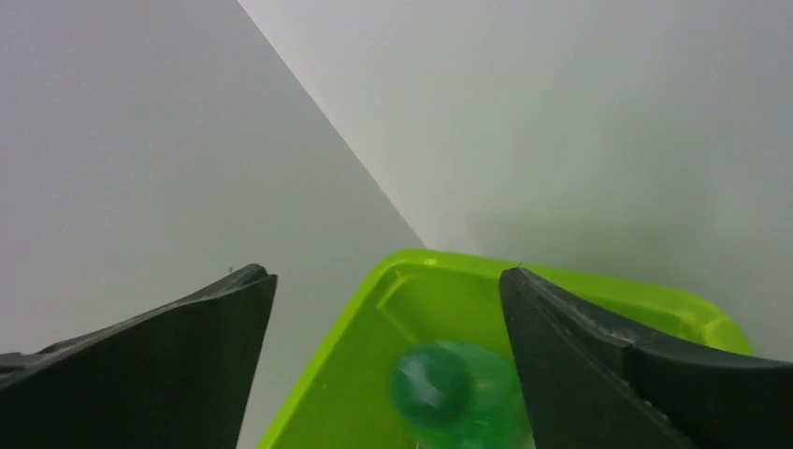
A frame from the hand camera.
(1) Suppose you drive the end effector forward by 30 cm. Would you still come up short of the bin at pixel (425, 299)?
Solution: no
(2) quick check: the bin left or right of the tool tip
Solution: right
